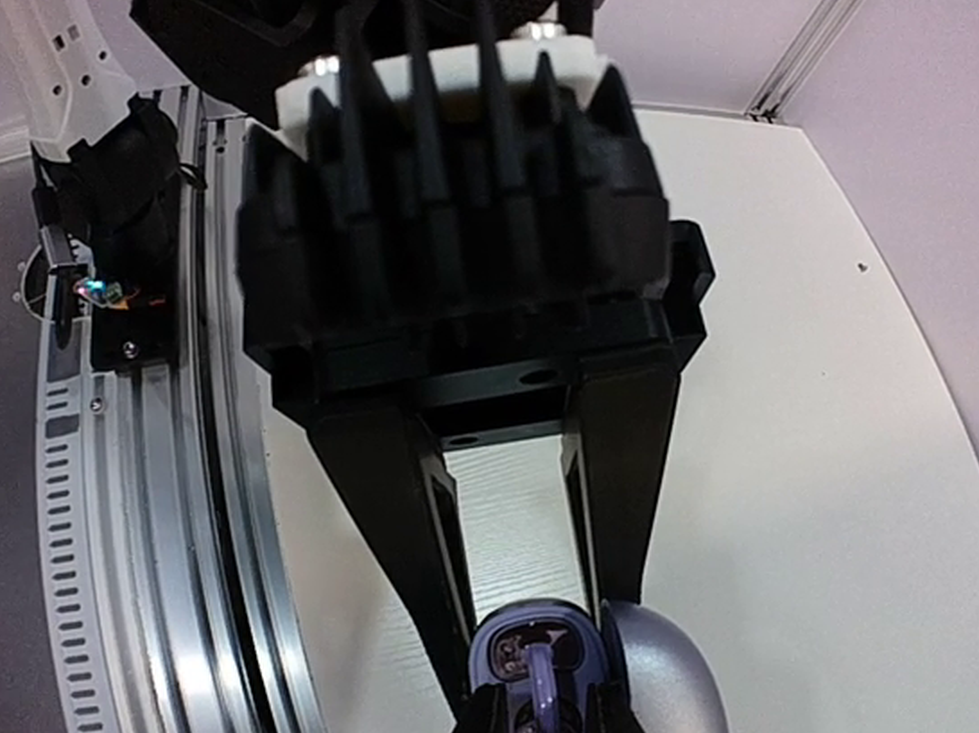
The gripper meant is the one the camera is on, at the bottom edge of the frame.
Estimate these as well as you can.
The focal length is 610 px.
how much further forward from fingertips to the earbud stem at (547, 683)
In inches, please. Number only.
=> 0.3
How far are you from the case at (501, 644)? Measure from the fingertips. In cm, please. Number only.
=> 2.0
